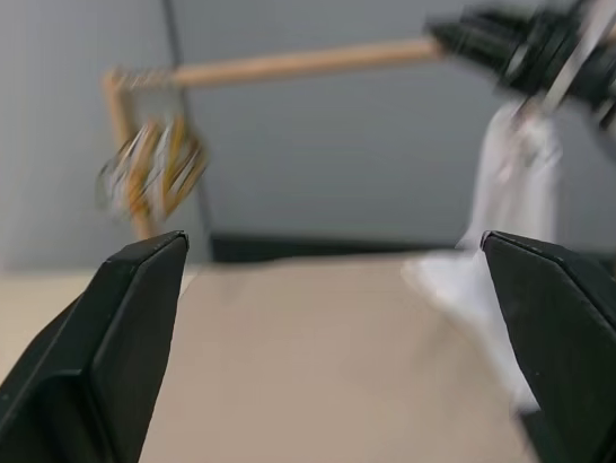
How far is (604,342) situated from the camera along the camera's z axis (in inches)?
2.64

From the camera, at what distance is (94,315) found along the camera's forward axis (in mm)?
65

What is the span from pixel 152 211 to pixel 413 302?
1.239 feet

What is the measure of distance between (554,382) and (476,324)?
47.0 centimetres

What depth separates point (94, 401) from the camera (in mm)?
60

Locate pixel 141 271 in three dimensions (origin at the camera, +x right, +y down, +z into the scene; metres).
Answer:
(-0.029, 0.007, 0.075)

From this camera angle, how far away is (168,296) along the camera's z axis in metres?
0.088

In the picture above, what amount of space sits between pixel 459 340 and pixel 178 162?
1.588 ft

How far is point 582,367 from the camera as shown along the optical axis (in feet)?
0.236

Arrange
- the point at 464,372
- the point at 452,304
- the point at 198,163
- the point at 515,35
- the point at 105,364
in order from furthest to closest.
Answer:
the point at 198,163
the point at 452,304
the point at 464,372
the point at 515,35
the point at 105,364

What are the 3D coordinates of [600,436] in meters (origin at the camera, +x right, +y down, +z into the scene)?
(0.044, 0.031, 0.068)

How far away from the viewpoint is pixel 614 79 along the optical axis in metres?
0.313

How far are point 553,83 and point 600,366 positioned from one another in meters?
0.318

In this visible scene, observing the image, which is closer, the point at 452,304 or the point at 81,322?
the point at 81,322

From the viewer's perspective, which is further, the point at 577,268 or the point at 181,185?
the point at 181,185

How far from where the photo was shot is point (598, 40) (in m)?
0.308

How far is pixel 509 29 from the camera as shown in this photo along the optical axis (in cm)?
33.3

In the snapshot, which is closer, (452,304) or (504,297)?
(504,297)

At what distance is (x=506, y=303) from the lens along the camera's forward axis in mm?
98

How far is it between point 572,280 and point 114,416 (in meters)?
0.077

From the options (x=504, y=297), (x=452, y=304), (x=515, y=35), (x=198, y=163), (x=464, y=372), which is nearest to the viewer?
(x=504, y=297)

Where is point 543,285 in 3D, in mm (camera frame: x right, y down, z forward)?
(43, 10, 82)

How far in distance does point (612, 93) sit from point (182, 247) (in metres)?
0.345
